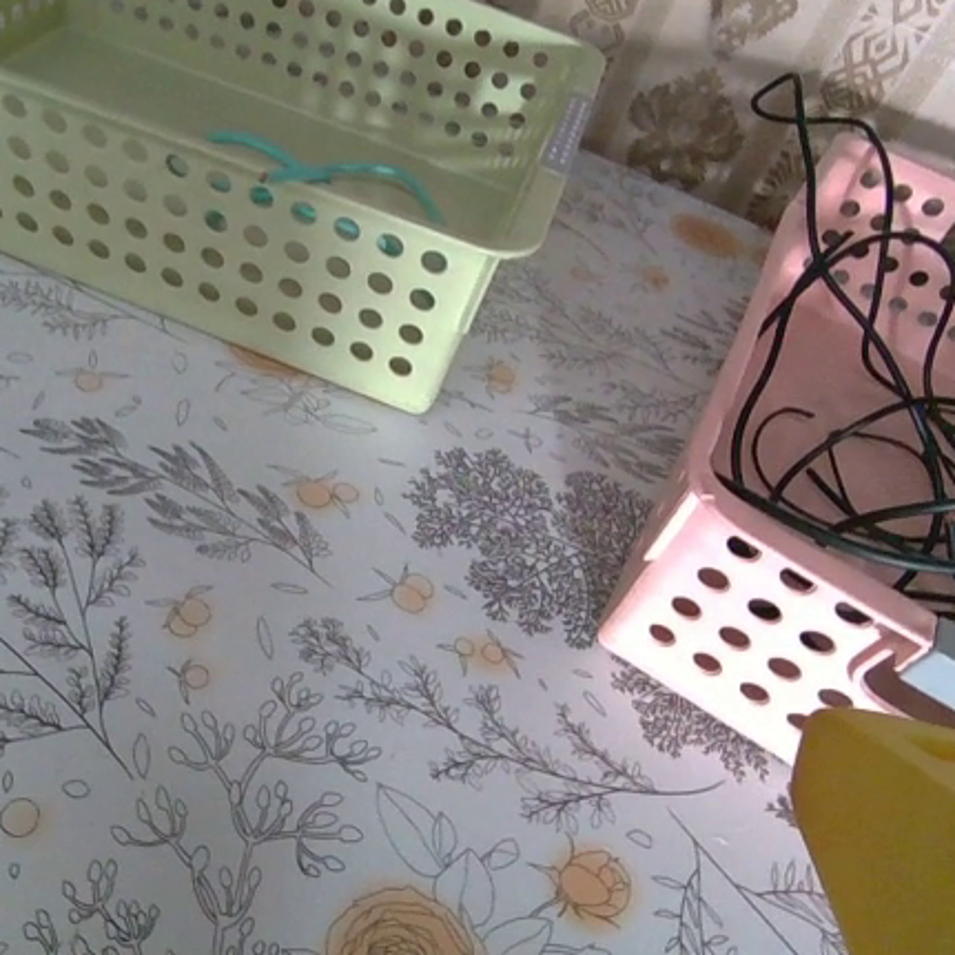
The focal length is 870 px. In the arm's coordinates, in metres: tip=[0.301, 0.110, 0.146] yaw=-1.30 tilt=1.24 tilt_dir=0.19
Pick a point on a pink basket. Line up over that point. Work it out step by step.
Pink basket: pixel (750, 608)
Where the gripper would land: below the image
Gap right in the image ≈ 0.122 m
Gap up in the image ≈ 0.085 m
Image right, in the arm's axes = (cos(yaw), sin(yaw)) = (cos(-1.30), sin(-1.30)) = (0.267, -0.964)
Image up, in the arm's axes = (-sin(yaw), cos(yaw)) = (0.964, 0.267)
Move = gap right × image right + gap up × image up = 0.122 × (0.267, -0.964) + 0.085 × (0.964, 0.267) = (0.115, -0.095) m
Target = tip + move = (0.301, 0.110) + (0.115, -0.095) = (0.416, 0.015) m
Distance to move = √(0.115² + (-0.095)²) = 0.149 m
Lined up already (within 0.02 m)? 0.149 ≥ 0.02, so no
